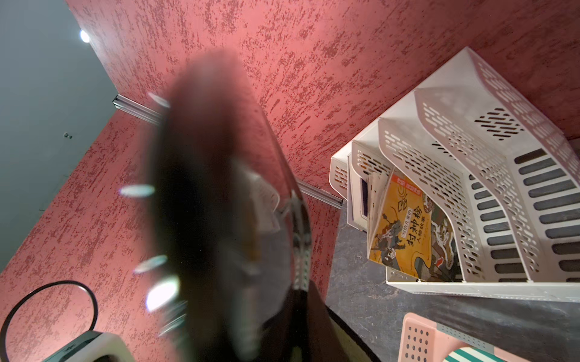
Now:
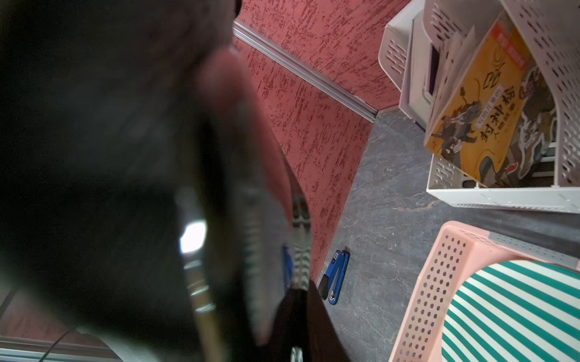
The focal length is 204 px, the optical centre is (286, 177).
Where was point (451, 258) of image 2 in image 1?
[420, 349]
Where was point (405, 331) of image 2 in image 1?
out of view
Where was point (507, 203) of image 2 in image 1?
[446, 292]
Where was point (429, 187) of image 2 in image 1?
[387, 280]
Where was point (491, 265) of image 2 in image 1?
[450, 354]
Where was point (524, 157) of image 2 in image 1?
[446, 252]
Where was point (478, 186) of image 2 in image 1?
[419, 280]
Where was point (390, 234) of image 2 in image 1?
[370, 324]
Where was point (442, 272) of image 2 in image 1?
out of view
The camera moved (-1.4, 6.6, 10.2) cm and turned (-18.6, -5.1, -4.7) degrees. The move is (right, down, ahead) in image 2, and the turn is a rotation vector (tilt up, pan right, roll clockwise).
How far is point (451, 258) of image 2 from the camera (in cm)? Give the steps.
Match in image 1: (420, 349)
Lens distortion: small, but non-square pixels can throw off triangulation
Estimated depth ~ 37.3 cm
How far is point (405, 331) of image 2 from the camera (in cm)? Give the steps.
Match in image 1: out of view, so can't triangulate
Estimated depth ~ 35.7 cm
